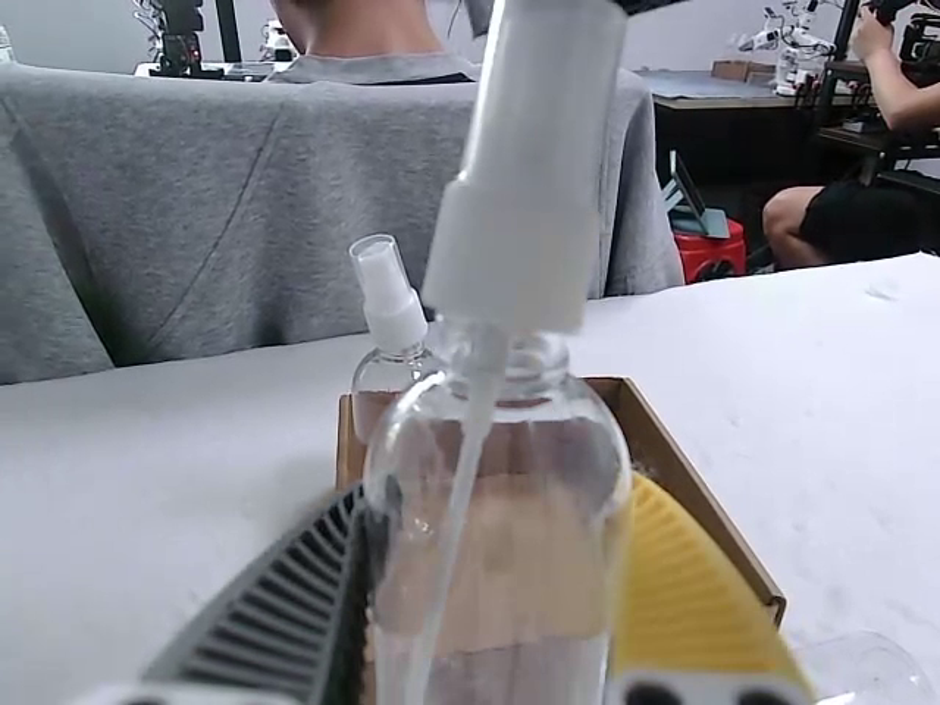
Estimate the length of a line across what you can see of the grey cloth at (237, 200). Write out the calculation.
Actual size ≈ 17.6 cm
Edges: (237, 84), (237, 350)
Size in pixels = 350 − 84 = 266 px
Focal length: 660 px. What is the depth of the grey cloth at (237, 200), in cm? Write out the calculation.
Depth = focal length × actual size ÷ size in pixels = 660 × 17.6 ÷ 266 = 43.7 cm
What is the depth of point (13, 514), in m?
0.344
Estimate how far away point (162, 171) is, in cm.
39.6
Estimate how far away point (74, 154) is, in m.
0.386
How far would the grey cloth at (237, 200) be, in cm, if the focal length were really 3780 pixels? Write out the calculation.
Depth = focal length × actual size ÷ size in pixels = 3780 × 17.6 ÷ 266 = 250.1 cm
